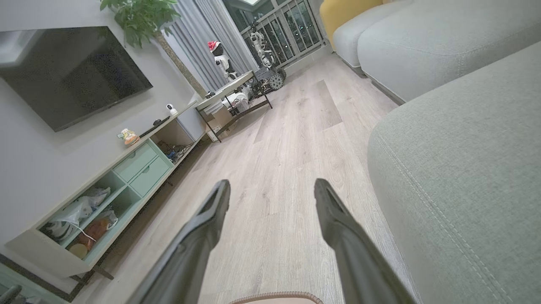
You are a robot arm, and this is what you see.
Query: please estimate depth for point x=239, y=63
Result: Roughly 3.58 m.
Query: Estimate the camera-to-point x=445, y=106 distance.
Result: Roughly 0.37 m.
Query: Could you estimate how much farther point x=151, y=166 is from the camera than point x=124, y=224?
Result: Just about 0.31 m.
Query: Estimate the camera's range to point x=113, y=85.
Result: The depth is 1.97 m.
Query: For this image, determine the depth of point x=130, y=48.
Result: Somewhere near 2.42 m.
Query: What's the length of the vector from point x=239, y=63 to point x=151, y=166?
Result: Estimated: 2.54 m.
